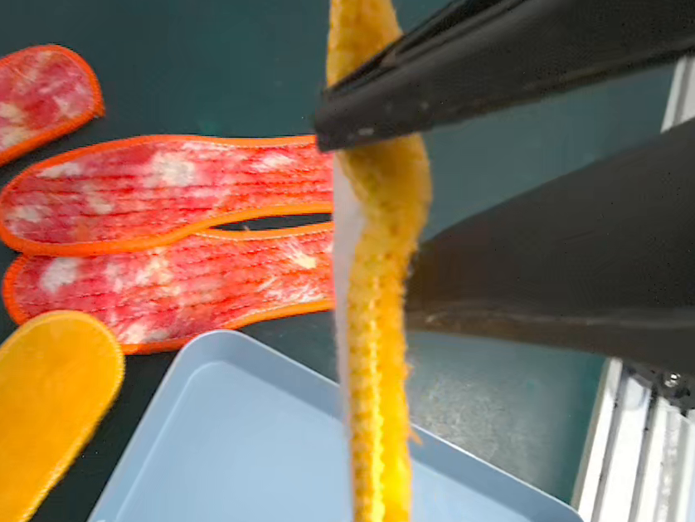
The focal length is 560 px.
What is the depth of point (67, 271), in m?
0.313
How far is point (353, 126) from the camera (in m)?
0.086
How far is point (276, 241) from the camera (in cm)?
36.1
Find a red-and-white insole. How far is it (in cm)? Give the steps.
Position in the image: (119, 196)
Edges: (153, 136), (171, 241)
Size in pixels = sqrt((171 - 153)^2 + (241 - 136)^2) = 107 px
Physical size: about 6.7 cm
Distance from the camera = focal length * physical size / size in pixels = 560 * 6.7 / 107 = 35.1 cm
